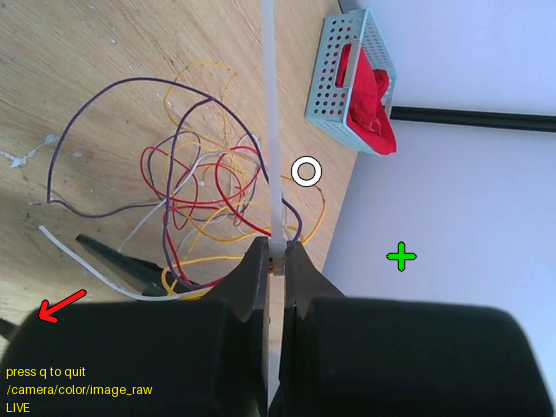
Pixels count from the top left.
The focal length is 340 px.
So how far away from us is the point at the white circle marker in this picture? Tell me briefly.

About 26.6 in from the camera.

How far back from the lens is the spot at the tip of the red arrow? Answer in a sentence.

The spot at the tip of the red arrow sits about 1.3 in away.

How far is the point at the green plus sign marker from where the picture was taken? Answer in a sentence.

It's roughly 34.4 in from the lens.

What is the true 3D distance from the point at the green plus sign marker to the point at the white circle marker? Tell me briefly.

15.0 in

